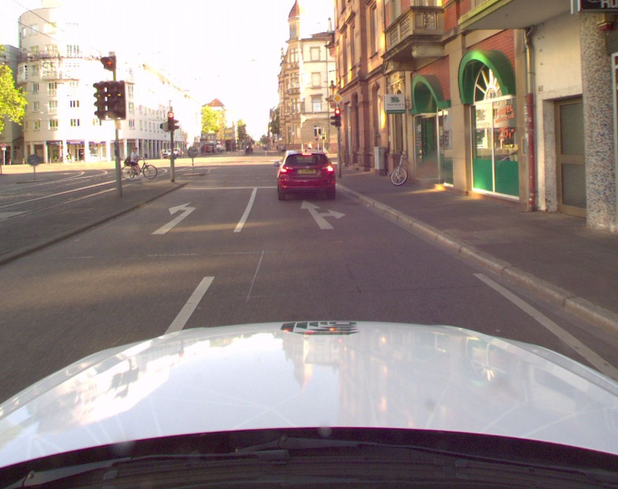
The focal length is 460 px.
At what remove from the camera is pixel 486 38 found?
10379 mm

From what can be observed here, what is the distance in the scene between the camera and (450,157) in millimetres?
13420

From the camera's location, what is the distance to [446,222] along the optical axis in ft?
28.0

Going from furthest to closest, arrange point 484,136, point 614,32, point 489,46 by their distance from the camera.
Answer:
point 484,136 > point 489,46 > point 614,32

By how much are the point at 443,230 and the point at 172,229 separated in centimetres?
492

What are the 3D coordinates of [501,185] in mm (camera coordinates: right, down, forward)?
(4503, -1369, 10687)

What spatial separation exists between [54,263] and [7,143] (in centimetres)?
8568

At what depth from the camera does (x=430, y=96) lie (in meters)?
14.9

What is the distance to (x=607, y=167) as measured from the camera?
700 cm

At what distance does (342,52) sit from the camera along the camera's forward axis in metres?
27.1

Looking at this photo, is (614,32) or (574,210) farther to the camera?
(574,210)

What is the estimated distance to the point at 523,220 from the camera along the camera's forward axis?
8333mm

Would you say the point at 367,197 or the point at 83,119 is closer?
the point at 367,197

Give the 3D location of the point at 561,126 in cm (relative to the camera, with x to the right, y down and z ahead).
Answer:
(494, -225, 871)

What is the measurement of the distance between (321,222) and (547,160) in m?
4.63

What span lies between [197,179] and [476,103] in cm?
1456

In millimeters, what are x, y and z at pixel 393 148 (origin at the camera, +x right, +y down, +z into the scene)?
(3544, -3915, 18843)

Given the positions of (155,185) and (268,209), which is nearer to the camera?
(268,209)

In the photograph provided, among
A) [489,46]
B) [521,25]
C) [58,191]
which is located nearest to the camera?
[521,25]

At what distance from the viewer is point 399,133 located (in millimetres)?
18628

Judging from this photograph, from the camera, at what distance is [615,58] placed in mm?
6438

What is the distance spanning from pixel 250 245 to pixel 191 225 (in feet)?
8.06

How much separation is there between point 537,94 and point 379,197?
16.4 feet
